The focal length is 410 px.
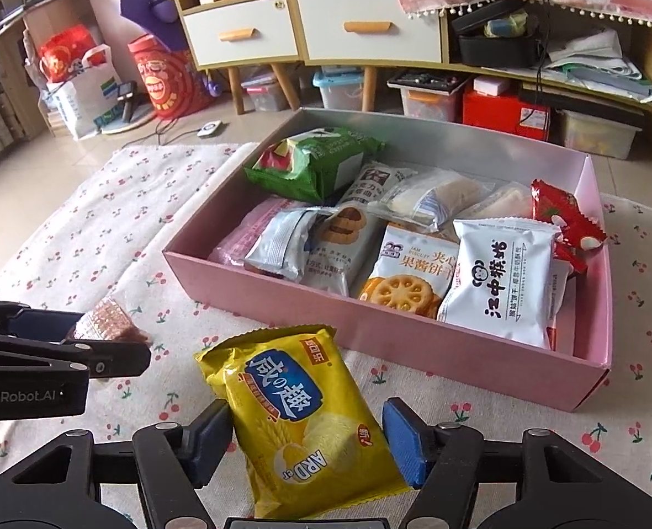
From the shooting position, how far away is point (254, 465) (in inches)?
4.54

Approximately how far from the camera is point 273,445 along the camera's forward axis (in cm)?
11.8

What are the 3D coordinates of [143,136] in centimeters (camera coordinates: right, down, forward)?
(-64.7, -47.5, 133.5)

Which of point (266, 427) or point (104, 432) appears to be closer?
point (266, 427)

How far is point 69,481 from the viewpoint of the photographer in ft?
0.187

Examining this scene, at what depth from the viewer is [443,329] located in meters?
0.174

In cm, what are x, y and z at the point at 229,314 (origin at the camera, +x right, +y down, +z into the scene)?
(-5.9, 3.1, 24.9)

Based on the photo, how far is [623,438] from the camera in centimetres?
15.8

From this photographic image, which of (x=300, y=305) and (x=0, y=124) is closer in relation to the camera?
(x=300, y=305)

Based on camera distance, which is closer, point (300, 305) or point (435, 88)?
point (300, 305)

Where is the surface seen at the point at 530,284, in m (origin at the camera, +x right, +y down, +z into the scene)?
(0.100, 0.008, 0.185)

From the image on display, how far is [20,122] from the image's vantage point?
1761mm

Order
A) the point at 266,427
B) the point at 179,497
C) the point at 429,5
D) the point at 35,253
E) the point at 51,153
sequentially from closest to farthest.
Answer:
the point at 179,497 → the point at 266,427 → the point at 35,253 → the point at 429,5 → the point at 51,153

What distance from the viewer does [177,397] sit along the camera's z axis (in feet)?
0.695

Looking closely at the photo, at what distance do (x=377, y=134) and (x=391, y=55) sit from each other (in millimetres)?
734

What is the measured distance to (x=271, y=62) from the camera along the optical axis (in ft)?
3.518

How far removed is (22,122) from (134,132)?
3.541 ft

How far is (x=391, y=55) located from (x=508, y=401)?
0.948 m

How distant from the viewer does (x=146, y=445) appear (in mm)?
77

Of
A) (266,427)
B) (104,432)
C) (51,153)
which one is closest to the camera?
(266,427)

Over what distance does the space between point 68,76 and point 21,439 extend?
64.56 inches

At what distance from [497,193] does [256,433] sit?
0.749 ft

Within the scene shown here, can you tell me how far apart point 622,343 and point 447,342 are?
0.125 m
